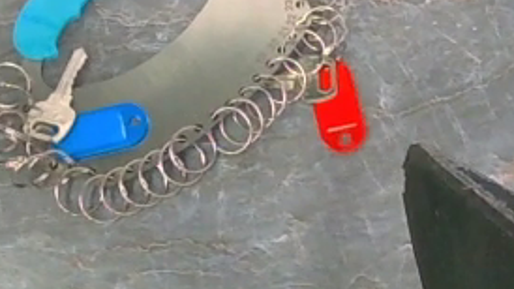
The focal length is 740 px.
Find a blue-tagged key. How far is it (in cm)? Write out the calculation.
Position in the image: (115, 128)
Edges: (56, 143), (147, 120)
Size in pixels = √((147 − 56)² + (143 − 120)²) = 94 px
True size ≈ 4.6 cm
Depth = focal length × true size ÷ size in pixels = 740 × 4.6 ÷ 94 = 36.2 cm
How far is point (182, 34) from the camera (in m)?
0.380
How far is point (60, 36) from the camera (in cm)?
38.4
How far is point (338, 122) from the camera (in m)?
0.356
